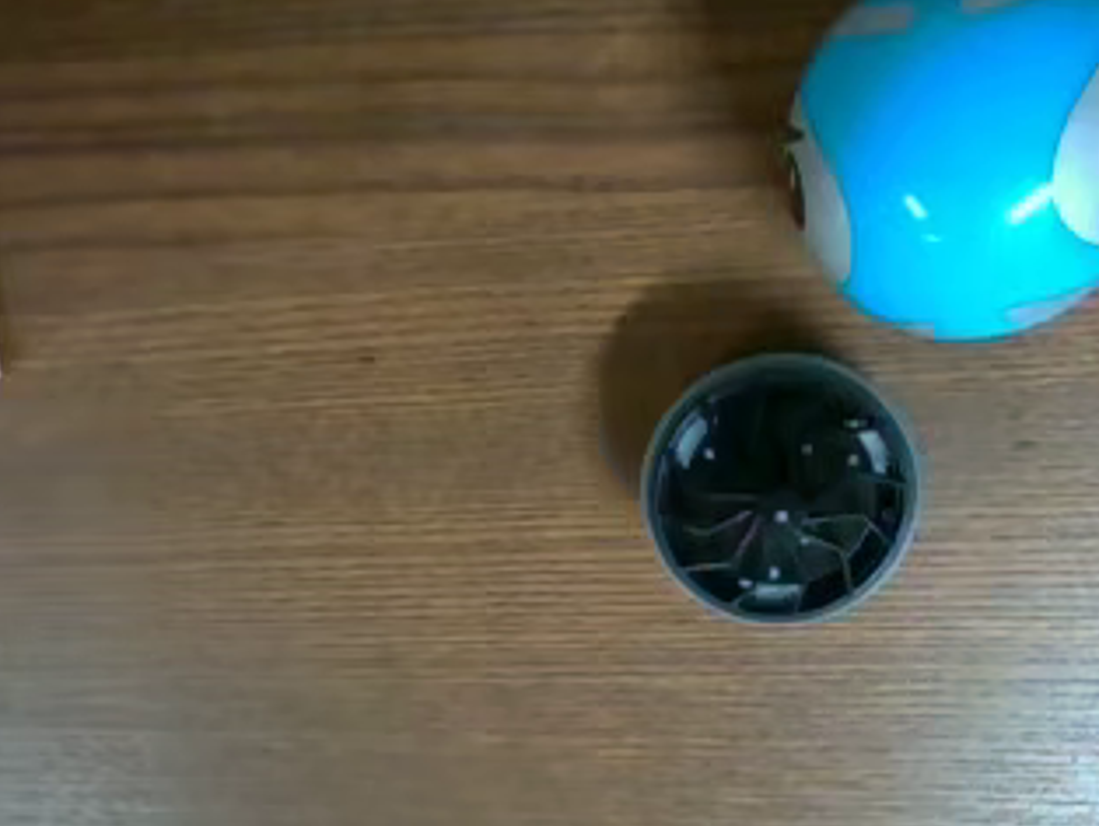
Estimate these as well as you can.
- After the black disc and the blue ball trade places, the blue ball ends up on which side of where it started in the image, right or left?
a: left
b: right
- a
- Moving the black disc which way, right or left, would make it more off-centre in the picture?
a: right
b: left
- a
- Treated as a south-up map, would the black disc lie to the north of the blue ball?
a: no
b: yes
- b
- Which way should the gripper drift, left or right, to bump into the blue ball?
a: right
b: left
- a
